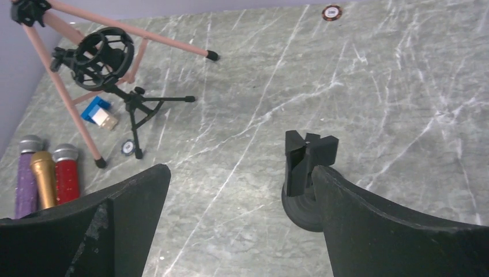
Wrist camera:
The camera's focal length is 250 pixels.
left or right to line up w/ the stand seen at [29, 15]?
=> left
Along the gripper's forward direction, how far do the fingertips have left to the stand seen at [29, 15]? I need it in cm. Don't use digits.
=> thirty centimetres
